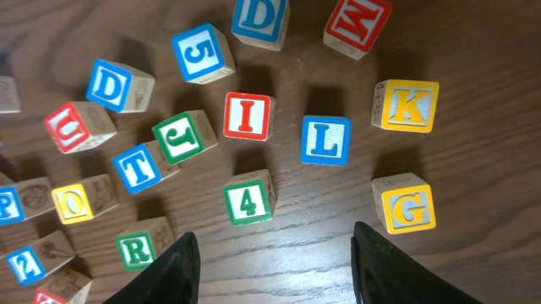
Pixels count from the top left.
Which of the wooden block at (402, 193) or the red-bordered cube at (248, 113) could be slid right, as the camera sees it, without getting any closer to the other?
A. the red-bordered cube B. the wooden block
B
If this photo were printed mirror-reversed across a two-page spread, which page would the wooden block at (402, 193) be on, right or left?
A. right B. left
B
